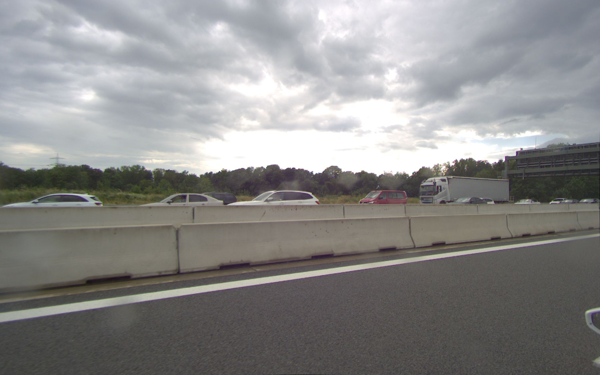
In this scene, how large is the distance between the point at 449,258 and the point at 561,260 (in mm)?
2556

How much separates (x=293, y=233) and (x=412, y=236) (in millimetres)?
3738

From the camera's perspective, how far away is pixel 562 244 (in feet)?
29.0

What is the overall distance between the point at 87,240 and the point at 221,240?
2.12 meters

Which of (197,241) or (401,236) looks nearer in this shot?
(197,241)

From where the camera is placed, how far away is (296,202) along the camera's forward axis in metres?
14.2

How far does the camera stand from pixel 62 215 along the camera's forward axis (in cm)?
814

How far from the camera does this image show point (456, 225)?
963 centimetres

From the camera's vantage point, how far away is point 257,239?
6.24 m

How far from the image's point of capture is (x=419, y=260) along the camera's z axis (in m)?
6.87

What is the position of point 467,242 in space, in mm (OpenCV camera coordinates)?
(4737, 1455, 8832)

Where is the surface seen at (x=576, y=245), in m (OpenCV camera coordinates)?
(7.92, 1.54, 8.89)

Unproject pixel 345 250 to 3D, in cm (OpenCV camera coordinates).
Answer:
(101, 137, 722)

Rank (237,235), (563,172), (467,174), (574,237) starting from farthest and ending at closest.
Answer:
(563,172) → (467,174) → (574,237) → (237,235)

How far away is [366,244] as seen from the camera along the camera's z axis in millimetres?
7577

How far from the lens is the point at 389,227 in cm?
815

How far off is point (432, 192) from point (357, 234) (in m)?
33.4

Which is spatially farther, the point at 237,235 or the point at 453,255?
the point at 453,255

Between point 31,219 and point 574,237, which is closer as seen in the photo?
point 31,219

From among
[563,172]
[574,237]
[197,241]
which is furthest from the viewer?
[563,172]

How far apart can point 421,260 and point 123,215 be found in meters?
8.09

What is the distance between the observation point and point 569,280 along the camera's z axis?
209 inches

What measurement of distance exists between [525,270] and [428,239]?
2893mm
